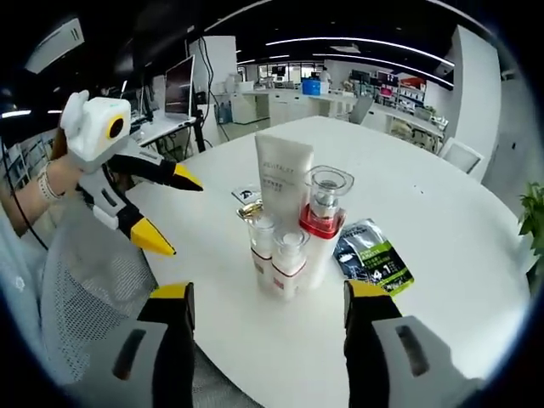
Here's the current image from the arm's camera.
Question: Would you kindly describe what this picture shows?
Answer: A wide-angle view of a white table in an office-like room, with a cluster of cosmetic-style containers and a shiny packet on it, a gripper's yellow-tipped fingers at the bottom, and another yellow-tipped gripper held by a person on the left.

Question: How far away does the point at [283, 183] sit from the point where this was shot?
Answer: 6.4 inches

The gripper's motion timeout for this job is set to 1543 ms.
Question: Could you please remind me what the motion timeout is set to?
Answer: The motion timeout is set to 1543 ms.

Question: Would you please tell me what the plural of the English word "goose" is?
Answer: The plural of "goose" is "geese".

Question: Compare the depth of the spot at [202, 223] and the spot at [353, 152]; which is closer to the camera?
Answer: the spot at [202, 223]

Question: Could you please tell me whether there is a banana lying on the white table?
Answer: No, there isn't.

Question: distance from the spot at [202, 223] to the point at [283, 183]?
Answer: 9.0 inches

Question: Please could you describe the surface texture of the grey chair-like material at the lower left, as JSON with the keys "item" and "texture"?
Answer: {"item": "grey chair-like material", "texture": "mesh"}

